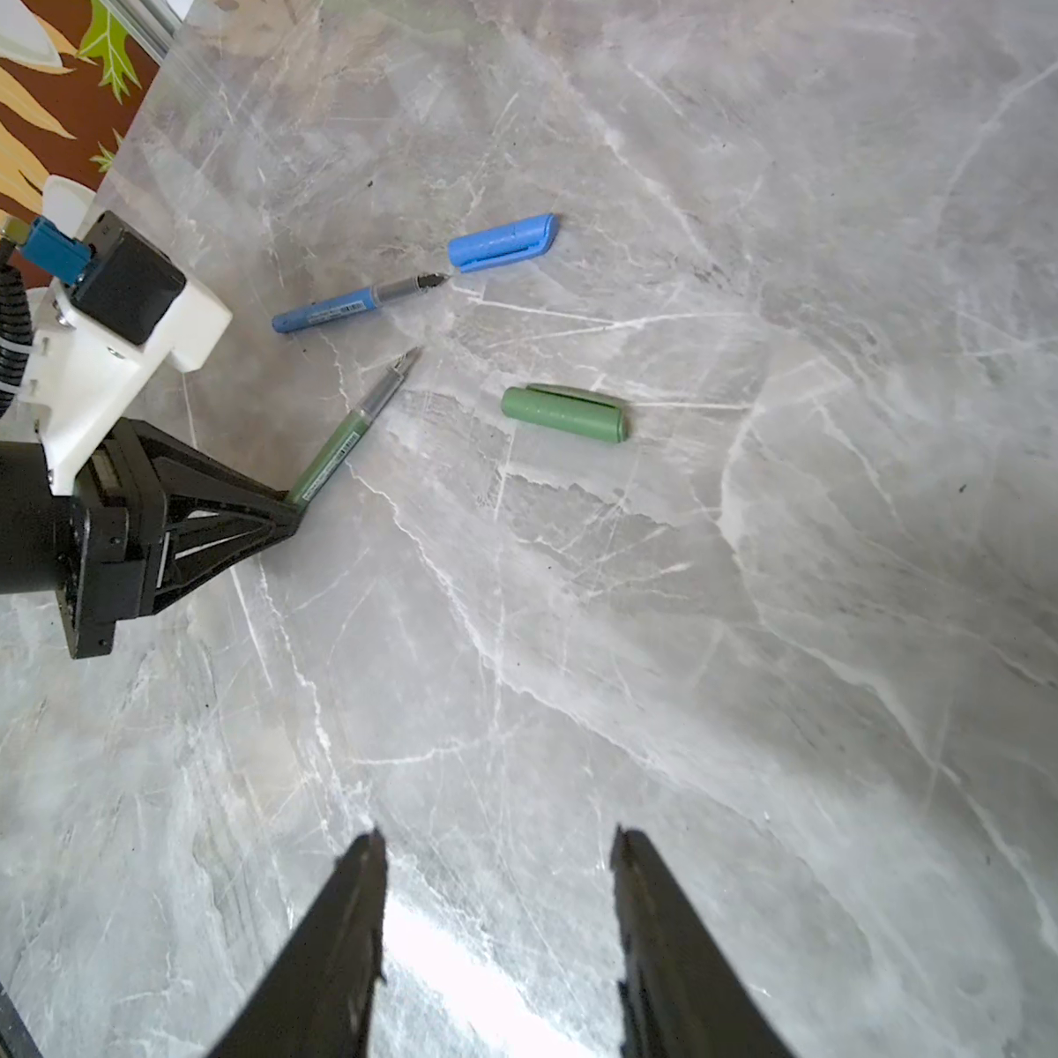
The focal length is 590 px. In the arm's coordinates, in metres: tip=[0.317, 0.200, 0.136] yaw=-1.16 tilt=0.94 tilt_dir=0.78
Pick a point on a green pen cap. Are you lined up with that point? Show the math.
Green pen cap: pixel (563, 413)
Spot straight below the gripper: (659, 826)
Gap right in the image ≈ -0.021 m
Gap up in the image ≈ 0.149 m
Image right, in the arm's axes = (cos(yaw), sin(yaw)) = (cos(-1.16), sin(-1.16)) = (0.399, -0.917)
Image up, in the arm's axes = (-sin(yaw), cos(yaw)) = (0.917, 0.399)
Move = gap right * image right + gap up * image up = -0.021 * (0.399, -0.917) + 0.149 * (0.917, 0.399) = (0.128, 0.079) m
New position = tip + move = (0.317, 0.200) + (0.128, 0.079) = (0.445, 0.279) m
Distance to move = sqrt(0.128^2 + 0.079^2) = 0.150 m
Lined up (within 0.02 m)? 0.150 >= 0.02, so no
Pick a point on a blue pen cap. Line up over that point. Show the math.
Blue pen cap: pixel (504, 243)
Spot straight below the gripper: (659, 826)
Gap right in the image ≈ -0.048 m
Gap up in the image ≈ 0.246 m
Image right, in the arm's axes = (cos(yaw), sin(yaw)) = (cos(-1.16), sin(-1.16)) = (0.399, -0.917)
Image up, in the arm's axes = (-sin(yaw), cos(yaw)) = (0.917, 0.399)
Move = gap right * image right + gap up * image up = -0.048 * (0.399, -0.917) + 0.246 * (0.917, 0.399) = (0.206, 0.142) m
New position = tip + move = (0.317, 0.200) + (0.206, 0.142) = (0.523, 0.342) m
Distance to move = sqrt(0.206^2 + 0.142^2) = 0.250 m
Lined up before the move (within 0.02 m)? 0.250 >= 0.02, so no
